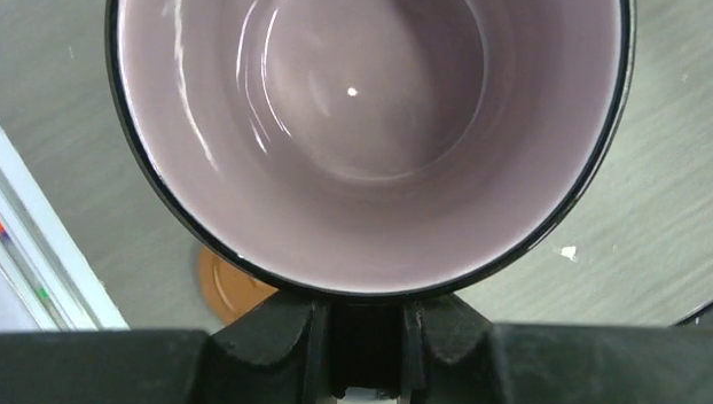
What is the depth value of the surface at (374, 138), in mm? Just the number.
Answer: 133
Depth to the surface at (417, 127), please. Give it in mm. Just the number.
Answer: 132
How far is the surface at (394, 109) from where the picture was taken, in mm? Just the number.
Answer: 131
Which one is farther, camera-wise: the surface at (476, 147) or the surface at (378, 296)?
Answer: surface at (476, 147)
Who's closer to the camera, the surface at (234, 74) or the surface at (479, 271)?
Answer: surface at (479, 271)
